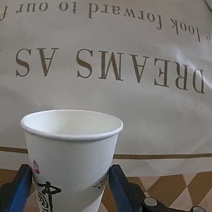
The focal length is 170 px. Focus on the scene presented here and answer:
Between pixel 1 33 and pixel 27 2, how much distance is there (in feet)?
0.147

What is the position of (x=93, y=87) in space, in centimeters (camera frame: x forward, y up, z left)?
(16.1, 1.7, 1.1)

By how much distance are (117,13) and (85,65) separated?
6.9cm

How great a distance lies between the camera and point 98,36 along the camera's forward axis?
0.528ft

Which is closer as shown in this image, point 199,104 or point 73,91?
point 73,91

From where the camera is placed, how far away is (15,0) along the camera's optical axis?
14.4 cm

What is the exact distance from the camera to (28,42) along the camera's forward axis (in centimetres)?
14.9

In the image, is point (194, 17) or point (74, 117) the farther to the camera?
point (194, 17)

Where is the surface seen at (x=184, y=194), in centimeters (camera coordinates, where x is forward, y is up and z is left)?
(18.6, -10.8, -10.8)

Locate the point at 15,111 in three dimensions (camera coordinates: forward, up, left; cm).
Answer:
(14.8, -0.4, 8.7)

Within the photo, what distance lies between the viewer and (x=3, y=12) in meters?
0.142

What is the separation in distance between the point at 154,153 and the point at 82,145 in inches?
4.40

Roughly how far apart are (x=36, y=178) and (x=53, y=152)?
2.8 centimetres

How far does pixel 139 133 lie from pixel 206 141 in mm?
99

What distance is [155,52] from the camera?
172 millimetres

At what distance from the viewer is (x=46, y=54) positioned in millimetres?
153

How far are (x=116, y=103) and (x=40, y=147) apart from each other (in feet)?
0.306

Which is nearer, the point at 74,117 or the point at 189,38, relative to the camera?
the point at 74,117

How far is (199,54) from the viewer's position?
0.183 meters

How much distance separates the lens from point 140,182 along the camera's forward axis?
173mm

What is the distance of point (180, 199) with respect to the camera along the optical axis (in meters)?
0.185
